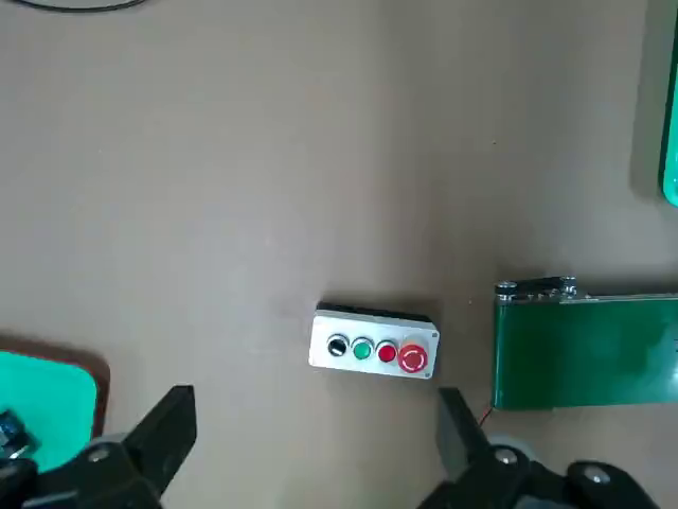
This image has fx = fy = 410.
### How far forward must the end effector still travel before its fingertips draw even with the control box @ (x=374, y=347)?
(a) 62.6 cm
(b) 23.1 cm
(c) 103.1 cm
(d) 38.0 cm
d

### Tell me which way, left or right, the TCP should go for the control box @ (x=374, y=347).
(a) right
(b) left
a

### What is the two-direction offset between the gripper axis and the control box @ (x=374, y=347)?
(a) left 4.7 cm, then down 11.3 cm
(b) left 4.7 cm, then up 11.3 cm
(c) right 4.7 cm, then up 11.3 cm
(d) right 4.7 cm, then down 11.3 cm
d

